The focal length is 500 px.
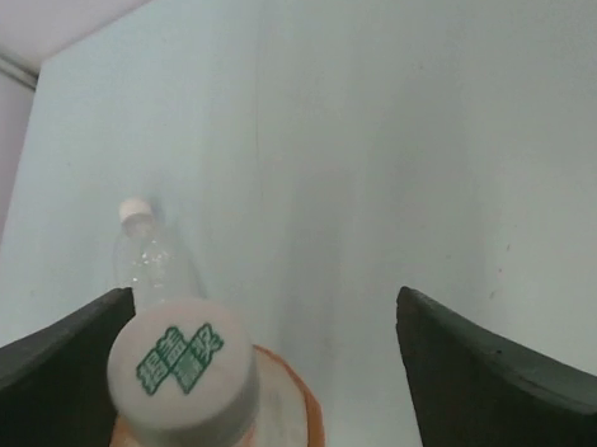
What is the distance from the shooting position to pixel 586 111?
32.1 centimetres

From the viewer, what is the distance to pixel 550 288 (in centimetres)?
29.8

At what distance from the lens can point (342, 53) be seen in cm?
44.3

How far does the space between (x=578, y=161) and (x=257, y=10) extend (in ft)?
1.153

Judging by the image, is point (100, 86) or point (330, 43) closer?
point (330, 43)

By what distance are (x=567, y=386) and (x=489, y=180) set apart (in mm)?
277

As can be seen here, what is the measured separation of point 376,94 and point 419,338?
310mm

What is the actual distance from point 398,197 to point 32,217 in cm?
50.4

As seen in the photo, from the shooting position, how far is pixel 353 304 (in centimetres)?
36.0

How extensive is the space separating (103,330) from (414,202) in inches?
10.94

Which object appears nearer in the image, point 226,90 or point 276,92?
point 276,92

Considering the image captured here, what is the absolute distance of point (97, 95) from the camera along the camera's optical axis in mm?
645

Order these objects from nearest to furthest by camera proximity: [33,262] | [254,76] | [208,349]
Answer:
[208,349]
[254,76]
[33,262]

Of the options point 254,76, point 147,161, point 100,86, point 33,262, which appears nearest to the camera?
point 254,76

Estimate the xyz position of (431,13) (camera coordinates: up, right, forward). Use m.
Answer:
(0.167, 0.105, 0.406)

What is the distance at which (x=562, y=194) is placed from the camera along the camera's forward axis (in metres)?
0.313

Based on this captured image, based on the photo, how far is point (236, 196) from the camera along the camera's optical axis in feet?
1.493

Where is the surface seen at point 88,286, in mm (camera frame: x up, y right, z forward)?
(-69, -231, 530)

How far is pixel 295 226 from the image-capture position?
0.410m

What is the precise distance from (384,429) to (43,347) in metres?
0.273

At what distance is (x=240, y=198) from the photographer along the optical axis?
1.481 feet

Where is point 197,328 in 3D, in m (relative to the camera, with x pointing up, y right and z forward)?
(-0.022, -0.021, 0.104)

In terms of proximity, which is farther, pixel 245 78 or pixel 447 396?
pixel 245 78
